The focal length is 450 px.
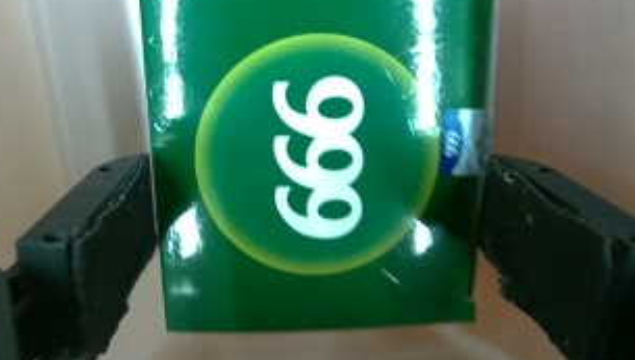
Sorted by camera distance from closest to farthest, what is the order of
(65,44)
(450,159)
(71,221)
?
(71,221) → (450,159) → (65,44)

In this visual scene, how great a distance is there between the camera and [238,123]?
84mm

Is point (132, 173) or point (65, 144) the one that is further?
point (65, 144)

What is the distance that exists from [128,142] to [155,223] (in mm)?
90

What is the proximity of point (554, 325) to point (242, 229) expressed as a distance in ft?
0.186

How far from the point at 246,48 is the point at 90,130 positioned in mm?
114

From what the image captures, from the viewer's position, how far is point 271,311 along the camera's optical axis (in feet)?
0.312

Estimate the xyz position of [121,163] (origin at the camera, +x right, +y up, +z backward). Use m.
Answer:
(-0.040, 0.003, -0.088)

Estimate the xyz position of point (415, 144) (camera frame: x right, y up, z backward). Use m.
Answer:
(0.018, 0.007, -0.088)

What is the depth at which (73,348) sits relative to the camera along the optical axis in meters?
0.067

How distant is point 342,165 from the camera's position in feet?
0.288

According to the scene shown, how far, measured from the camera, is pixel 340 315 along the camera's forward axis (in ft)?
0.317

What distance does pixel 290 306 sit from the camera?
0.312ft

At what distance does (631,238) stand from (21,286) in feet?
0.286

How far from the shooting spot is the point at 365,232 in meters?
0.092

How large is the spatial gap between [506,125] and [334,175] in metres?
0.123

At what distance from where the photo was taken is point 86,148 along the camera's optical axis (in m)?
0.168

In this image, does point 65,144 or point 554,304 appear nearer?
point 554,304

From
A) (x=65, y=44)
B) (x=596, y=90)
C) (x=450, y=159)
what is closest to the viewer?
(x=450, y=159)

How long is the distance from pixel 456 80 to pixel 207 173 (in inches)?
1.98

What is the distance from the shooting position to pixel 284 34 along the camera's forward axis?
0.080m

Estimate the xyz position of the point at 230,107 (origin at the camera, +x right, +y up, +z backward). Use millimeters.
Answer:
(-16, 14, -83)

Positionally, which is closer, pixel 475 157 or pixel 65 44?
pixel 475 157
